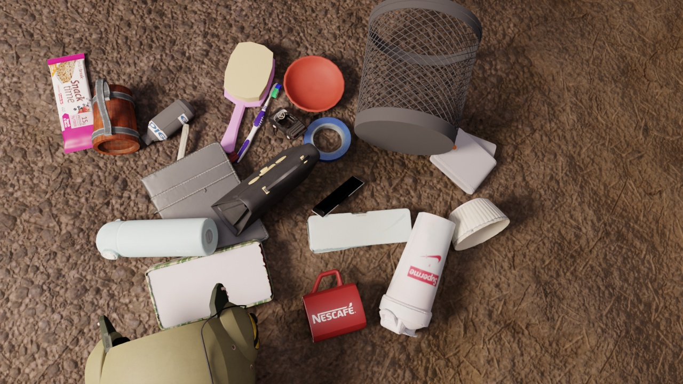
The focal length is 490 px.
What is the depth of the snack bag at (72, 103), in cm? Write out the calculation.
Edge pixels: (65, 56), (83, 149)
True span parallel to the image plane ≈ 18.2 cm
Span in pixels = √((83 - 65)² + (149 - 56)²) = 95 px
Distance = focal length × true span / span in pixels = 490 × 18.2 / 95 = 93.9 cm
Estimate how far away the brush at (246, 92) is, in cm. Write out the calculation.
Edge pixels: (258, 43), (226, 152)
True span parallel to the image plane ≈ 22.5 cm
Span in pixels = √((258 - 226)² + (152 - 43)²) = 114 px
Distance = focal length × true span / span in pixels = 490 × 22.5 / 114 = 96.7 cm
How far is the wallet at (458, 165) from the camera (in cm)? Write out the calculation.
Edge pixels: (430, 155), (472, 193)
True span parallel to the image plane ≈ 11.5 cm
Span in pixels = √((472 - 430)² + (193 - 155)²) = 57 px
Distance = focal length × true span / span in pixels = 490 × 11.5 / 57 = 98.9 cm
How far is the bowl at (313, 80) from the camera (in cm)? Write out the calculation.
Edge pixels: (283, 83), (344, 83)
True span parallel to the image plane ≈ 12.4 cm
Span in pixels = 344 - 283 = 61 px
Distance = focal length × true span / span in pixels = 490 × 12.4 / 61 = 99.6 cm
